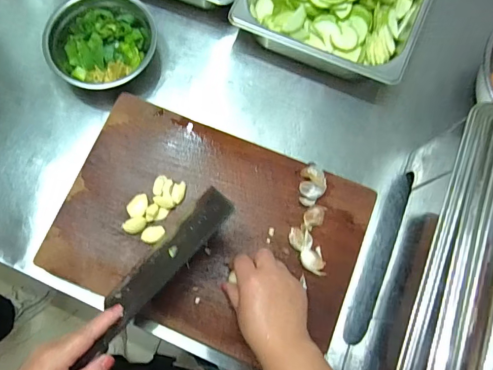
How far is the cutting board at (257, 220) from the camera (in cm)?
51.8
